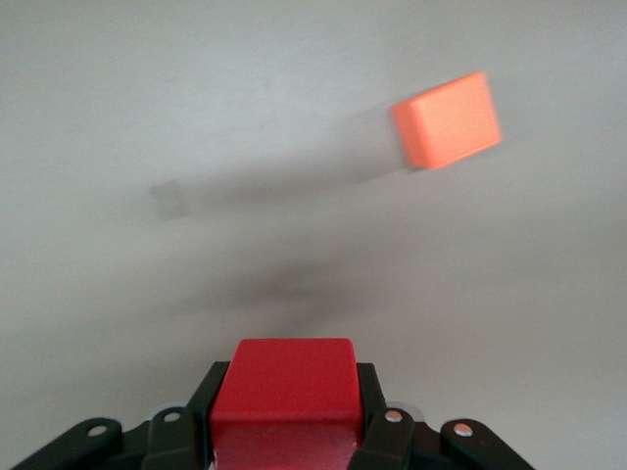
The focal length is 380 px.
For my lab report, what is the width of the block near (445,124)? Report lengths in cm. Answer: 6.5 centimeters
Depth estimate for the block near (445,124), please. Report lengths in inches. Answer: 10.0 inches
